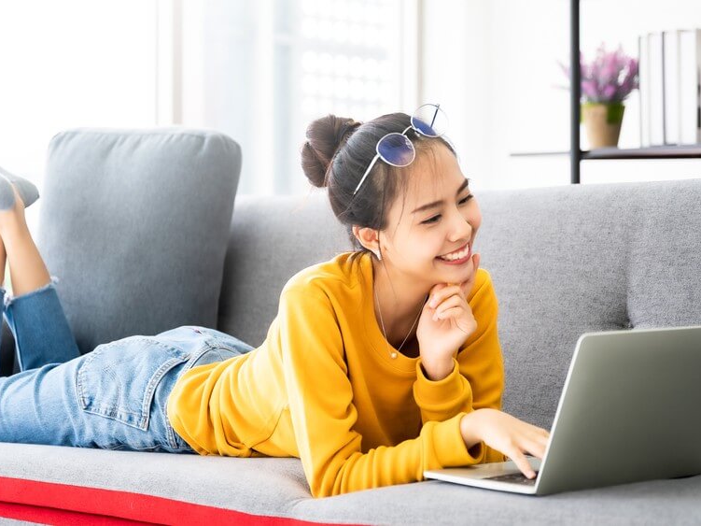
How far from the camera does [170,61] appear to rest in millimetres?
3298

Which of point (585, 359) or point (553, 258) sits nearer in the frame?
point (585, 359)

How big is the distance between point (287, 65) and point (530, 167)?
115 cm

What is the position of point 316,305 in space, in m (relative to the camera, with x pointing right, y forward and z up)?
(-0.05, 1.36, -0.06)

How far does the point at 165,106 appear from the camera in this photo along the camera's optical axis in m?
3.32

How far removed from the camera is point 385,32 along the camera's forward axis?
4386 millimetres

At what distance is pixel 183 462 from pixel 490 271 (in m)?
0.72

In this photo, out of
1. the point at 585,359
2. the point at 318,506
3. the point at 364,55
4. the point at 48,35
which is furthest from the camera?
the point at 364,55

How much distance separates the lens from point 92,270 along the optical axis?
217cm

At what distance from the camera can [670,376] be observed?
44.2 inches

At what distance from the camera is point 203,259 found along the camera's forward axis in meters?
2.17

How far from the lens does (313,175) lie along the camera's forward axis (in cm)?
149

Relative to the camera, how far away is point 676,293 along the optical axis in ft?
5.38

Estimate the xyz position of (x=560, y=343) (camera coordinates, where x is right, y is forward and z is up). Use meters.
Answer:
(0.39, 1.76, -0.15)

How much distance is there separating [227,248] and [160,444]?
717 mm

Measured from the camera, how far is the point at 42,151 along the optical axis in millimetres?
2999

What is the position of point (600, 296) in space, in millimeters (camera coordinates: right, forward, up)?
(454, 1730, -61)

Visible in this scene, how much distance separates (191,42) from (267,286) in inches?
59.7

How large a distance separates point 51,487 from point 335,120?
71 cm

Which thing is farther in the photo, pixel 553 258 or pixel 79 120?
pixel 79 120

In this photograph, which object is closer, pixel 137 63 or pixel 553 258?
pixel 553 258

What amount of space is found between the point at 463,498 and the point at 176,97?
2479 mm

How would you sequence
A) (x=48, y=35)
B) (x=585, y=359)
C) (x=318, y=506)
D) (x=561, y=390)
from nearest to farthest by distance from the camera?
(x=585, y=359), (x=318, y=506), (x=561, y=390), (x=48, y=35)
